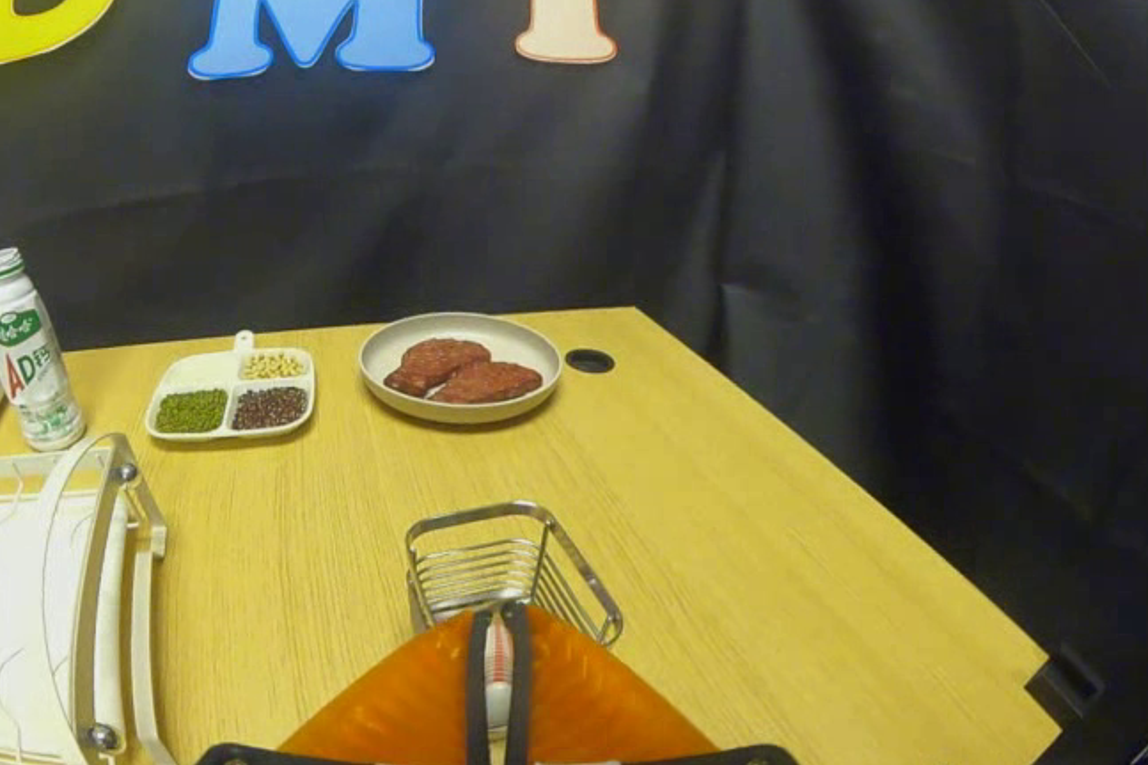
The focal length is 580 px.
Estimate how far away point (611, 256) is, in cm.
94.9
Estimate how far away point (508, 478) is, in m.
0.46
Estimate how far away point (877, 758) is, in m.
0.20
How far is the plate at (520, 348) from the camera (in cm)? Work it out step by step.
Real size ≈ 20.8 cm
Opposite edges: (361, 368), (561, 368)
Size in the image = 561 - 361 = 200 px
Distance from the camera = focal length · real size / size in the image = 580 · 20.8 / 200 = 60.3 cm
